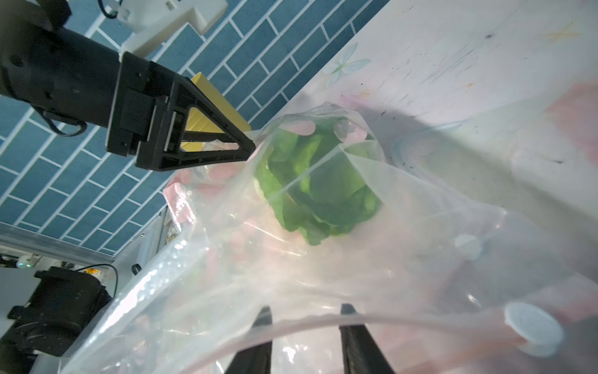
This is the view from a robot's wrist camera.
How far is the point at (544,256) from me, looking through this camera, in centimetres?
~13 centimetres
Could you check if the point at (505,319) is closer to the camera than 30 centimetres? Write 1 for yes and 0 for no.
1
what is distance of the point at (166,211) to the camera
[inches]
~22 inches
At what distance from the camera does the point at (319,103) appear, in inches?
~16 inches
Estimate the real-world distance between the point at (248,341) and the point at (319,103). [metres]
~0.39 metres
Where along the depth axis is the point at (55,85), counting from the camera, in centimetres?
~14 centimetres
